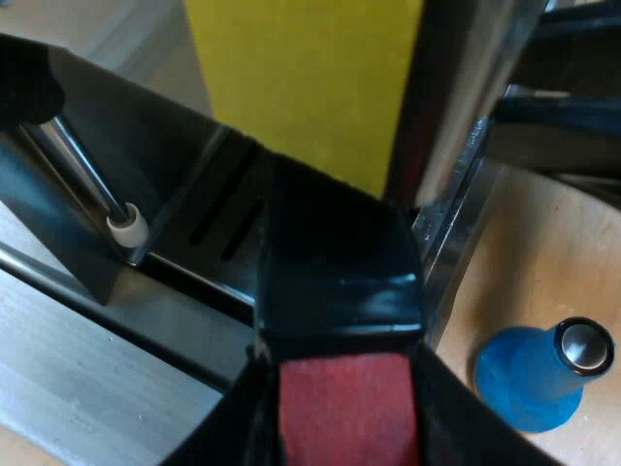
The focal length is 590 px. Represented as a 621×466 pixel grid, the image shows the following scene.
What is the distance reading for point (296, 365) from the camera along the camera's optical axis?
0.09 meters

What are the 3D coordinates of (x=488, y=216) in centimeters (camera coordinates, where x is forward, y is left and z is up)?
(33.2, -9.6, 1.8)

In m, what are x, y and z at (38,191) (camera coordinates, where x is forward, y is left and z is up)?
(0.188, 0.089, 0.018)

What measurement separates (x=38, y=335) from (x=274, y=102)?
215 mm

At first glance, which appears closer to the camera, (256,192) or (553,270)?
(256,192)

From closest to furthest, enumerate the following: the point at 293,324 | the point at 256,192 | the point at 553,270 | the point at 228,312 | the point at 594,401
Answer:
the point at 293,324, the point at 228,312, the point at 256,192, the point at 594,401, the point at 553,270

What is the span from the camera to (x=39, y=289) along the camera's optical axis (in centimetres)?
25.2

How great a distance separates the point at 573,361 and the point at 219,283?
0.15 metres

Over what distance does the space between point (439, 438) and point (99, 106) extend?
16.4 centimetres

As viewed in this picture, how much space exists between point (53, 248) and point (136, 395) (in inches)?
2.71

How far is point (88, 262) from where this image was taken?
0.757ft

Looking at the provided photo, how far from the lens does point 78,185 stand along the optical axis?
0.646 ft

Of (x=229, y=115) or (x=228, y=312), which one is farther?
(x=228, y=312)

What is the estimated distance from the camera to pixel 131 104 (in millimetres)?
211

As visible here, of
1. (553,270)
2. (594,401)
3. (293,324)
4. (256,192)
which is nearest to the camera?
(293,324)

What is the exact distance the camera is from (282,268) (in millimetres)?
93

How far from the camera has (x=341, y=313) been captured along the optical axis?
0.09 m

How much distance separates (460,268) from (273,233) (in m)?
0.19

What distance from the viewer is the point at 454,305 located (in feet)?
1.02

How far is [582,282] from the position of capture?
32.0 cm

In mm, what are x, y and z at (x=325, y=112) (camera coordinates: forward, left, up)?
(66, -1, 15)
